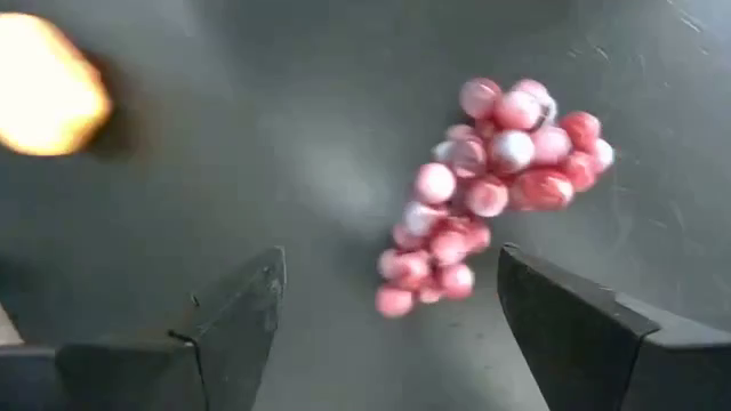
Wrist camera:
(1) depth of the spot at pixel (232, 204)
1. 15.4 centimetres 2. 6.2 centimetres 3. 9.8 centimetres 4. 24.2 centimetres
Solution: 4.
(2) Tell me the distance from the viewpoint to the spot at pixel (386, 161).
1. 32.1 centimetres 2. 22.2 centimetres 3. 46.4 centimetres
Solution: 2.
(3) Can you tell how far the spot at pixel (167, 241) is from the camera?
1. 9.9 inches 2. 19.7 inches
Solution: 1.
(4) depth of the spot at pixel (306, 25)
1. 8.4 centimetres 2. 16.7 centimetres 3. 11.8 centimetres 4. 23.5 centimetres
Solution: 4.
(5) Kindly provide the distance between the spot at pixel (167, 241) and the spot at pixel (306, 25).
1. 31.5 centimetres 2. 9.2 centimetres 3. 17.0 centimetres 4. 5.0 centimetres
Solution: 3.
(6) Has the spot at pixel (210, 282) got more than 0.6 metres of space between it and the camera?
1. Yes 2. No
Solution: 2.
